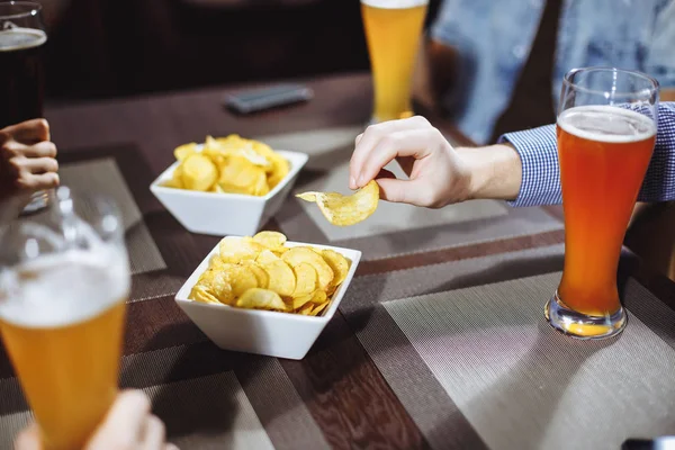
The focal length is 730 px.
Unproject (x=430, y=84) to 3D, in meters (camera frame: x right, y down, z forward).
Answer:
(0.25, -0.38, 2.00)

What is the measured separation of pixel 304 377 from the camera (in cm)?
83

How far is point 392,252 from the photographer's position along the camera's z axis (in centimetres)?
112

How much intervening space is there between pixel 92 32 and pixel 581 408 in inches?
137

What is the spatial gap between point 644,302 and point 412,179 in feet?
1.15

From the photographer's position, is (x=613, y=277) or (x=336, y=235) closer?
(x=613, y=277)

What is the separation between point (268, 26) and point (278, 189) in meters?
2.88

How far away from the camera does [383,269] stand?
1.07 metres

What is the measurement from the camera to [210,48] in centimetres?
383

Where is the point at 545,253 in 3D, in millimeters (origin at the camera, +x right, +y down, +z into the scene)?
(313, 43, 1106)

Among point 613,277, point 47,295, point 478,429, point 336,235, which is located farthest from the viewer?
point 336,235

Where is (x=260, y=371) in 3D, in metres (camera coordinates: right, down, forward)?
(-0.09, 0.17, 0.84)

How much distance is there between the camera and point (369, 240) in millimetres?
1154

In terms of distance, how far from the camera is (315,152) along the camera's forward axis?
146 centimetres

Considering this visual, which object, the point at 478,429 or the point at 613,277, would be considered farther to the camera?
the point at 613,277

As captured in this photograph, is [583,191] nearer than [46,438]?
No

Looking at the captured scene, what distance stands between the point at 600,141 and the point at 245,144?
1.91ft

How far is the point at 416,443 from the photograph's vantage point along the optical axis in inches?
29.1

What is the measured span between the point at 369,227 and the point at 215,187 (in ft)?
0.84

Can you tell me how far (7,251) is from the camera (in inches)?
22.5

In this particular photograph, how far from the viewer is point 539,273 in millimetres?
1052

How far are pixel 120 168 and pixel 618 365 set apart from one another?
951mm

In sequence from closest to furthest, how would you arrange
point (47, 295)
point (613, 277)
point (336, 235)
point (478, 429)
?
point (47, 295), point (478, 429), point (613, 277), point (336, 235)
